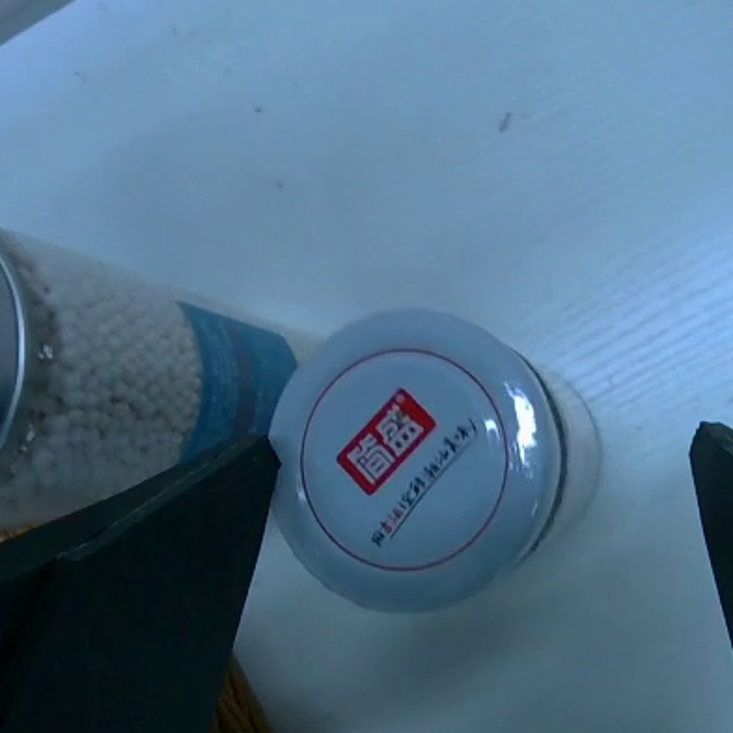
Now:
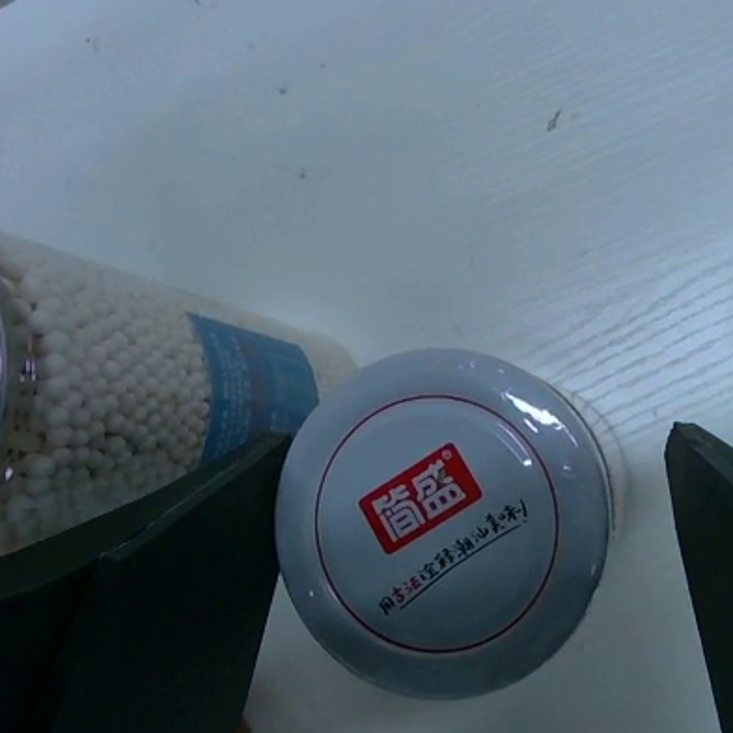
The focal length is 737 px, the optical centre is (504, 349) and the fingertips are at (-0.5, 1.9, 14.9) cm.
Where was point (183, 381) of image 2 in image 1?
[177, 358]
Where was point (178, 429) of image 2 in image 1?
[174, 400]
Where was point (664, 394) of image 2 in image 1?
[617, 363]
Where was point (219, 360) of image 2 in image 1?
[208, 343]
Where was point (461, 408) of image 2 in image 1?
[418, 358]
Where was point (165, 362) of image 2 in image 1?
[160, 341]
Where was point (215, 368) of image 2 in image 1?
[205, 349]
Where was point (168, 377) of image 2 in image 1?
[164, 354]
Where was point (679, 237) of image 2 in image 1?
[623, 222]
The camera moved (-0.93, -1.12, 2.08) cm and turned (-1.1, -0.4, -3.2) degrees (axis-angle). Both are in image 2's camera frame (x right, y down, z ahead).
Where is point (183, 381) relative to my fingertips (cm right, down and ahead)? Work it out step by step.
Same point in image 1: (177, 358)
Lens distortion: small
Corrected for the turn = (177, 358) rotated by (1.1, 0.4, 3.2) degrees = (183, 326)
Disparity in y = 326 - 381 = -55 px
Pixels from centre = 326 - 349 = -23 px
Depth = (focal length · move down - pixels from centre · move ahead) / disparity = (737 · (-1.12) - (-23) · 2.08) / (-55) = (-825.44 - (-47.84)) / (-55) = -777.6 / (-55) = 14.1 cm
Right of the camera = (x - centre x) · depth / focal length = (183 - 504) · 14.1 / 737 = -6.1 cm
Down from the camera = (y - centre y) · depth / focal length = (381 - 349) · 14.1 / 737 = 0.6 cm
From the fingertips = (right, down, depth) - fingertips = (-6.1, 0.6, 14.1) - (-0.5, 1.9, 14.9) = (-5.6, -1.3, -0.8) cm
Is that point where the fingertips would close? no
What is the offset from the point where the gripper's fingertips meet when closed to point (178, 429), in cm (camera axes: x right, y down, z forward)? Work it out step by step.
Same point in image 1: (174, 400)
Lens distortion: small
Corrected for the turn = (174, 400) rotated by (1.1, 0.4, 3.2) degrees = (179, 367)
Disparity in y = 367 - 429 = -62 px
Pixels from centre = 367 - 349 = 18 px
Depth = (focal length · move down - pixels from centre · move ahead) / disparity = (737 · (-1.12) - 18 · 2.08) / (-62) = (-825.44 - 37.44) / (-62) = -862.88 / (-62) = 13.9 cm
Right of the camera = (x - centre x) · depth / focal length = (178 - 504) · 13.9 / 737 = -6.1 cm
Down from the camera = (y - centre y) · depth / focal length = (429 - 349) · 13.9 / 737 = 1.5 cm
From the fingertips = (right, down, depth) - fingertips = (-6.1, 1.5, 13.9) - (-0.5, 1.9, 14.9) = (-5.6, -0.4, -1.0) cm
Is that point where the fingertips would close? no
